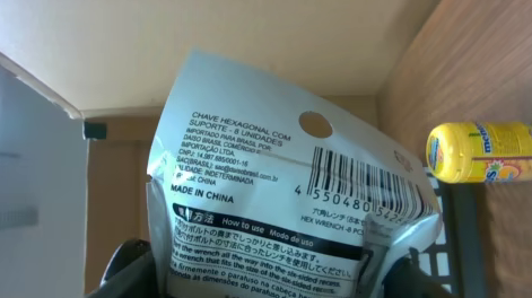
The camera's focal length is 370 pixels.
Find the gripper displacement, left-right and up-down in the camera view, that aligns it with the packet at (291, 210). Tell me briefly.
Shift 0.4 cm to the right and 2.3 cm up.
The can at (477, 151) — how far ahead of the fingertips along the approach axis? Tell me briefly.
Something like 21.3 cm.
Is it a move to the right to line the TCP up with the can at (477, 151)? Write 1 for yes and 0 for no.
1
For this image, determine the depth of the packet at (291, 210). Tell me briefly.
It's 8.0 cm away.
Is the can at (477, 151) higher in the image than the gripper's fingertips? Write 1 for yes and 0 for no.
1.
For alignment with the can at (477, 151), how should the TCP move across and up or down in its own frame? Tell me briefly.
Shift 17.6 cm to the right and 7.5 cm down.
